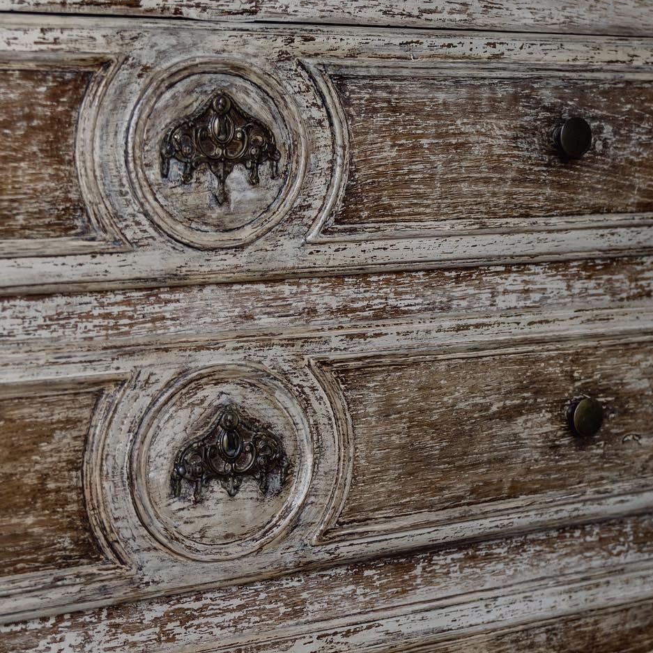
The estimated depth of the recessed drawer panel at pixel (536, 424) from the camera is 114.7 cm.
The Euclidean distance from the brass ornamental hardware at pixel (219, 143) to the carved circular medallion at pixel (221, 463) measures 21.8 cm.
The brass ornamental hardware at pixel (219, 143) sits 102.4 cm from the camera.
